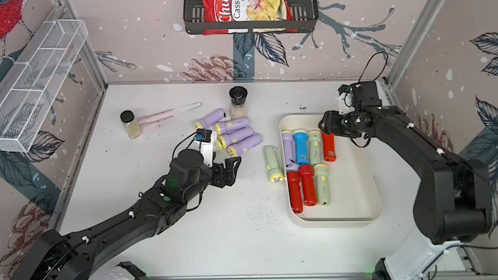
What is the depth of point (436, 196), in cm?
47.7
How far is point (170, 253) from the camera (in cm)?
82.8
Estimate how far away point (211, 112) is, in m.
1.115
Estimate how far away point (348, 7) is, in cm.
103.9
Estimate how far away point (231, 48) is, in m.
1.167
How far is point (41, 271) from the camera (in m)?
0.461
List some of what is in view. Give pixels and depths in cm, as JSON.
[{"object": "green flashlight near tray", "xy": [274, 163], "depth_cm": 96.5}, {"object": "red flashlight", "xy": [307, 171], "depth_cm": 94.4}, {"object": "red flashlight upright", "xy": [294, 178], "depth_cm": 91.8}, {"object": "small glass spice bottle", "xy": [127, 117], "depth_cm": 98.5}, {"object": "black-top pepper grinder", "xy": [238, 94], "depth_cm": 103.8}, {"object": "white wire mesh shelf", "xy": [13, 127], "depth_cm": 70.7}]
